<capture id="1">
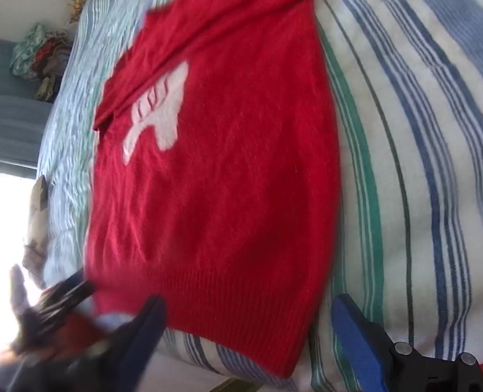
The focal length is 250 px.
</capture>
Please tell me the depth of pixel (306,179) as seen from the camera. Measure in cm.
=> 12cm or so.
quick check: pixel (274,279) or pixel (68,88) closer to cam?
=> Pixel (274,279) sits closer.
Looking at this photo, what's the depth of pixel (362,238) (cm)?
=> Roughly 11cm from the viewpoint.
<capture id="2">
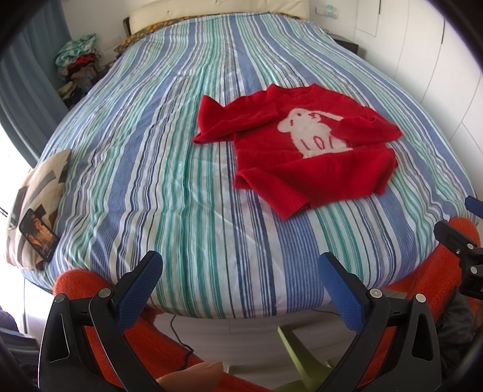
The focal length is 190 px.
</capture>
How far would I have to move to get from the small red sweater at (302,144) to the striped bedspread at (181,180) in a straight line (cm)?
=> roughly 21cm
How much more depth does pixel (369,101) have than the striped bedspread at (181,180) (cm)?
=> Around 10cm deeper.
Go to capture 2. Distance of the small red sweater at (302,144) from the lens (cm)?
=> I'd say 30cm.
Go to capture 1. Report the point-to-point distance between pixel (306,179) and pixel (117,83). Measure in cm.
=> ~37cm
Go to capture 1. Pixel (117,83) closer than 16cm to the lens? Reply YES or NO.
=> NO.
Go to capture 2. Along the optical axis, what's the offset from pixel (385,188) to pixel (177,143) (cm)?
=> Pixel (177,143) is 9cm farther back.
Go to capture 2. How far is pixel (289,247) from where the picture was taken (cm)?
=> It's roughly 21cm from the lens.
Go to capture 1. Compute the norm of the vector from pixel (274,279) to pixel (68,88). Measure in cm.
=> Approximately 115cm.
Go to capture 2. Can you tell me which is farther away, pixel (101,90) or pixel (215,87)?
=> Farther: pixel (101,90)
